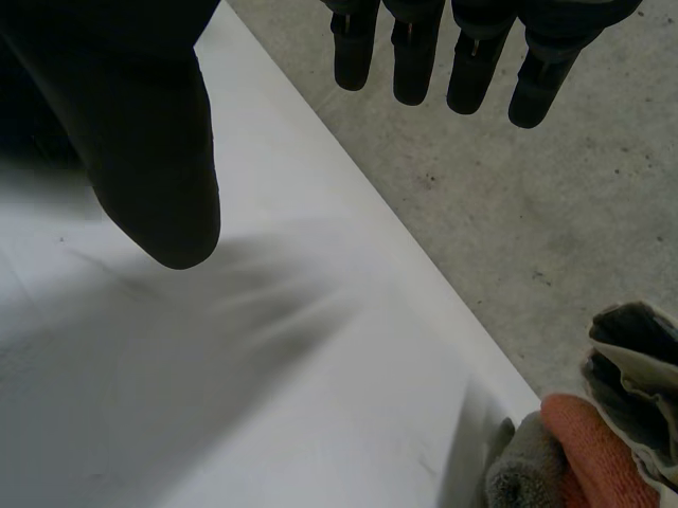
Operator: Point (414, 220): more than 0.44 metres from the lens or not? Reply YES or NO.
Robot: YES
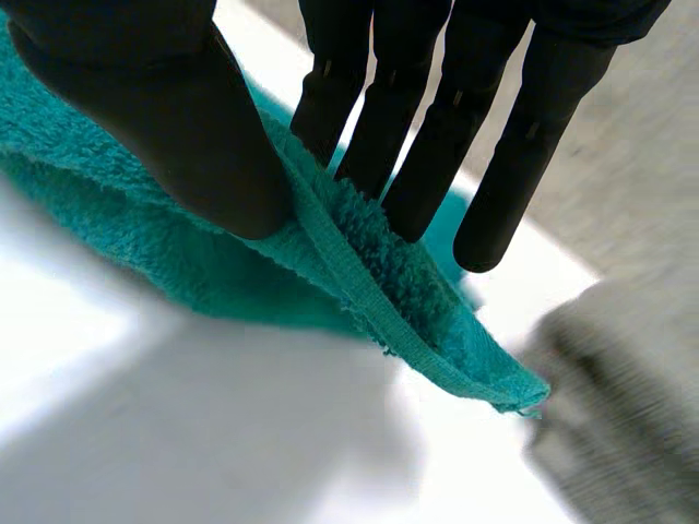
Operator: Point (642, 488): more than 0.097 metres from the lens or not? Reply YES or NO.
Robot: YES
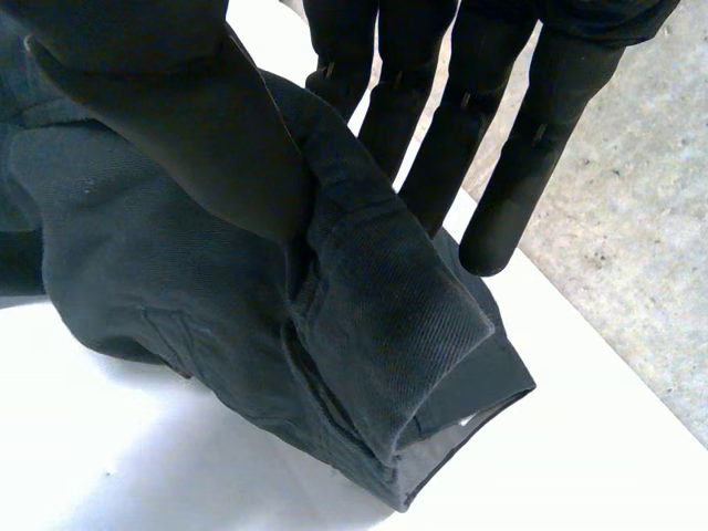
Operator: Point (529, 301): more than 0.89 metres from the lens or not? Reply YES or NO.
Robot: NO
